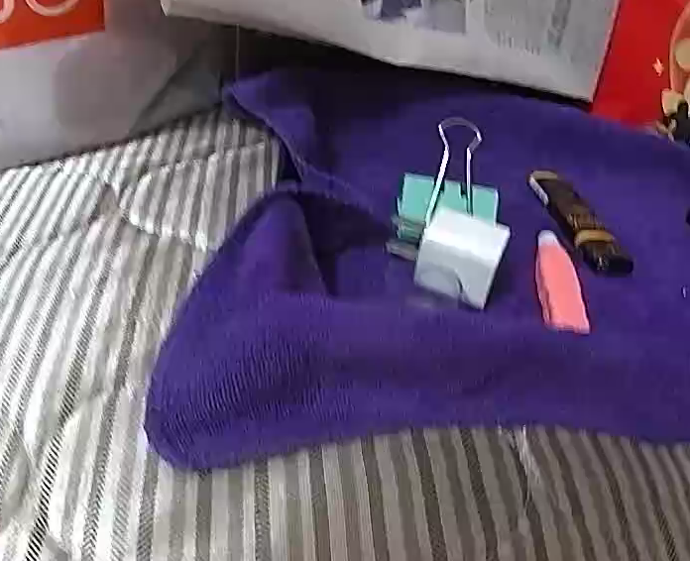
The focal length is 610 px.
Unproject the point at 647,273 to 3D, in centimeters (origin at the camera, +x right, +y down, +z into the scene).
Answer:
(14.6, -1.1, 27.2)

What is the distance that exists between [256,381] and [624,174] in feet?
0.927

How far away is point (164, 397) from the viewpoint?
0.165 meters

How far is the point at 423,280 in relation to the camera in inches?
8.90

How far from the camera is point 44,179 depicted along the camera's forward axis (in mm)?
290

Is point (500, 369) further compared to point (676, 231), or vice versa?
point (676, 231)

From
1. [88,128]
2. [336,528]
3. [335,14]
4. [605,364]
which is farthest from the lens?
[88,128]

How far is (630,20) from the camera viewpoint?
0.317 m

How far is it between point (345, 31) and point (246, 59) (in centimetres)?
8.5

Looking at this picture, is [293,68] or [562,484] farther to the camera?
[293,68]

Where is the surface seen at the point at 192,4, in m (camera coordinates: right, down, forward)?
(-0.054, -0.107, 0.208)

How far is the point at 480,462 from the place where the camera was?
0.580 ft

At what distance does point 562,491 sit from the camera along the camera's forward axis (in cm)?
17.1

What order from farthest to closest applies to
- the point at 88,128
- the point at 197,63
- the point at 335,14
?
1. the point at 197,63
2. the point at 88,128
3. the point at 335,14

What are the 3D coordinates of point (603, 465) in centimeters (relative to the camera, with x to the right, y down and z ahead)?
(8.5, 5.6, 18.0)

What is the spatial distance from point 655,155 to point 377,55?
186mm

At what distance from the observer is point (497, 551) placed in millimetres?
153

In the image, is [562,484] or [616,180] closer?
[562,484]

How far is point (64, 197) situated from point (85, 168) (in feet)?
0.103

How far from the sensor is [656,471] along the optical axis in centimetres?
18.1

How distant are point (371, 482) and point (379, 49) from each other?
21.3cm

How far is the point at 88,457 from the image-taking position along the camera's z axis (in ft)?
0.531

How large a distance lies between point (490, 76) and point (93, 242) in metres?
0.220
